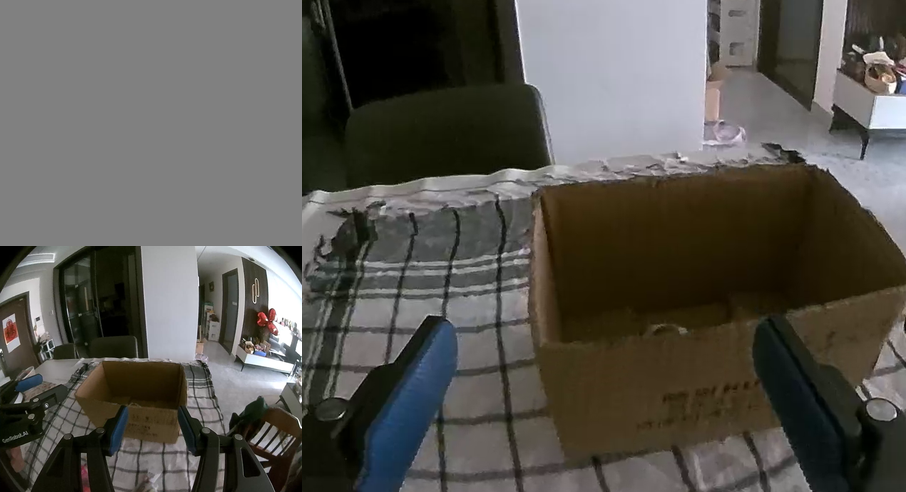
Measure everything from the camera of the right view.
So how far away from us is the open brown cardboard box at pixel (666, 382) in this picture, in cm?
It's about 23.8 cm away.
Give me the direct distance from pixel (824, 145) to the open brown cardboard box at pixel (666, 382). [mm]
I get 2375 mm.
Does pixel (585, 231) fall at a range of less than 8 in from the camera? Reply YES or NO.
NO
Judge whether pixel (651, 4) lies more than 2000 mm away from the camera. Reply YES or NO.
NO
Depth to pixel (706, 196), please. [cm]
Depth: 33.4 cm.
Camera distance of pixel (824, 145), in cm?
Maybe 219.1 cm.
